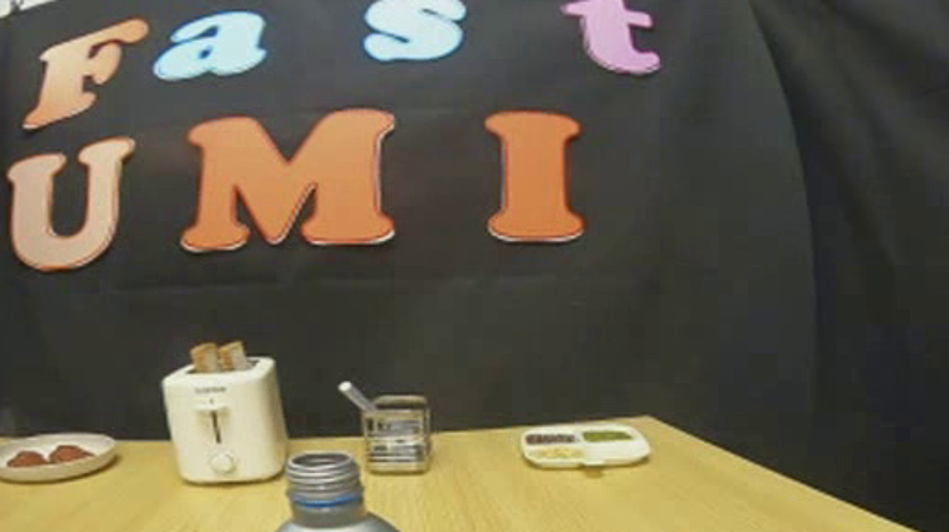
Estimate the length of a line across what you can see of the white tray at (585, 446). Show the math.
Physical span ≈ 17.2 cm
Edges: (520, 445), (649, 445)
Span in the image = 649 - 520 = 129 px
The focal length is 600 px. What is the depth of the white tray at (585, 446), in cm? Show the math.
Distance from the camera = focal length * physical span / span in the image = 600 * 17.2 / 129 = 80.0 cm
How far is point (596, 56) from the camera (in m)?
0.949
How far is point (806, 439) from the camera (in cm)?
99.0
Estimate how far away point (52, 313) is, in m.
0.918
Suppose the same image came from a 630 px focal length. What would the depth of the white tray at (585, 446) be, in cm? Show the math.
Distance from the camera = focal length * physical span / span in the image = 630 * 17.2 / 129 = 84.0 cm
